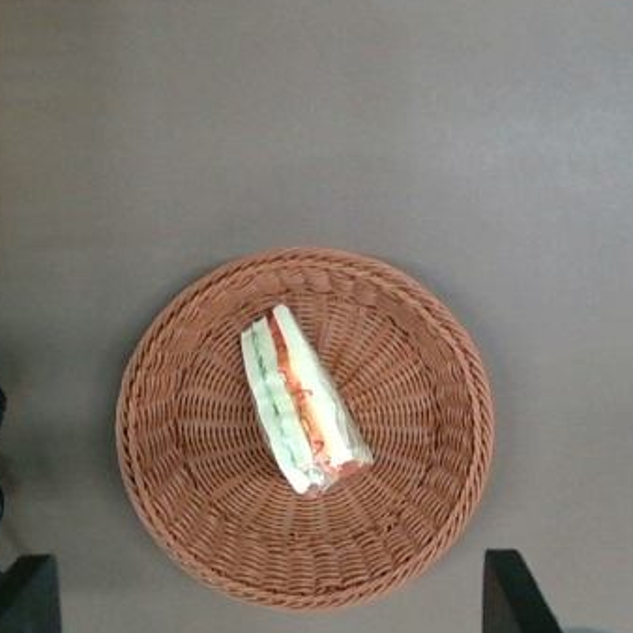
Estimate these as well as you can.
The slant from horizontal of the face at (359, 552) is 49°.
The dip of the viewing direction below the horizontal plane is 82°.
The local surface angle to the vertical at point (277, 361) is 46°.
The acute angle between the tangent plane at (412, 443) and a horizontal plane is 6°.
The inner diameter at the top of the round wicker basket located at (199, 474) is 0.27 metres.
